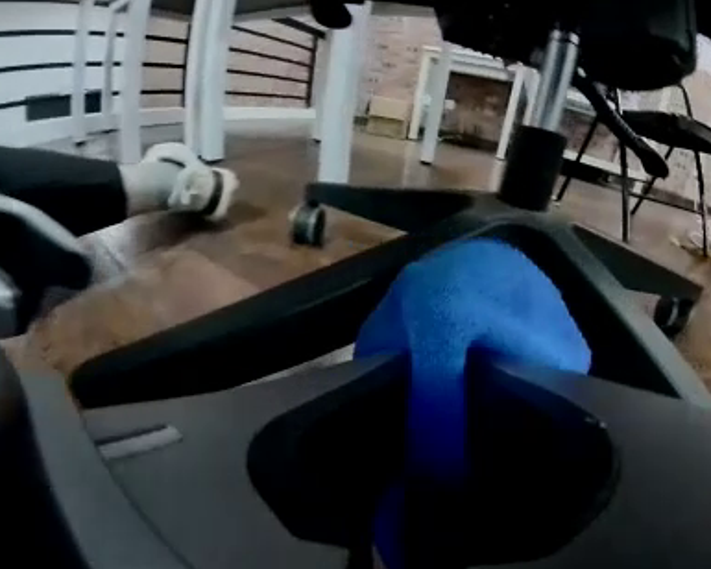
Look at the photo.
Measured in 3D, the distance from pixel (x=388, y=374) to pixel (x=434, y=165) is 129.3cm.
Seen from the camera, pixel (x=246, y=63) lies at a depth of 199.3cm.
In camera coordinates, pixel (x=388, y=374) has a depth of 9.1cm.
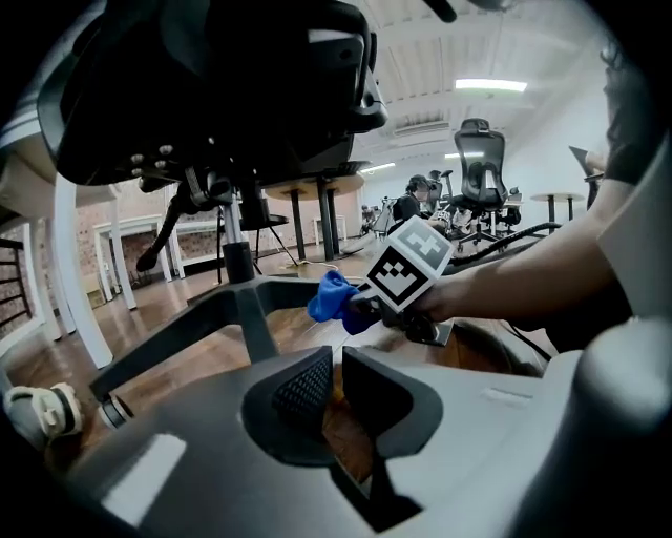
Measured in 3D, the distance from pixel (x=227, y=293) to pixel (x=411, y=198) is 153.9cm.
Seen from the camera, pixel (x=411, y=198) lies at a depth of 129.8cm.
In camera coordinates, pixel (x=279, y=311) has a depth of 50.9cm.
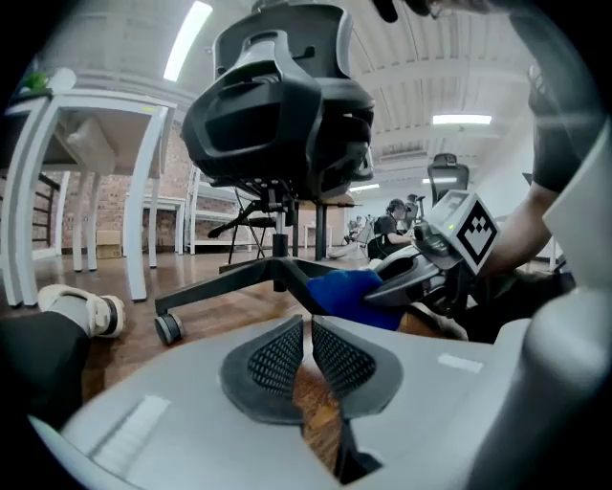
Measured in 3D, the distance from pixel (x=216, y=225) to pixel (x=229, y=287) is 265.8cm.
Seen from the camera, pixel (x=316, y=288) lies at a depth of 20.0cm.
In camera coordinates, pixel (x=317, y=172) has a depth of 33.8cm.
